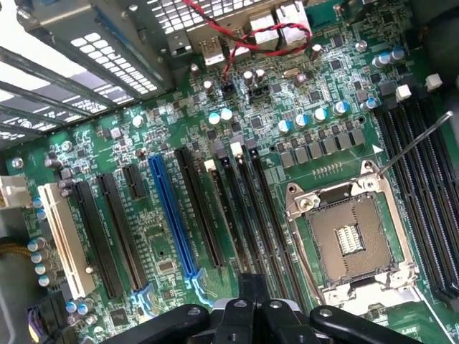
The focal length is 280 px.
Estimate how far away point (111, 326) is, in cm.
21.6
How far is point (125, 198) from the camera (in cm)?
21.4
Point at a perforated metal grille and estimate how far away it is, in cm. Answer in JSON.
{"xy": [173, 13], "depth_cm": 15.3}
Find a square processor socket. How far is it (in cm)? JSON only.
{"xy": [348, 232], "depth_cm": 20.4}
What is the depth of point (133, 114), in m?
0.21
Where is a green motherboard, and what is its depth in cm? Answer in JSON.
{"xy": [171, 122], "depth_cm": 21.0}
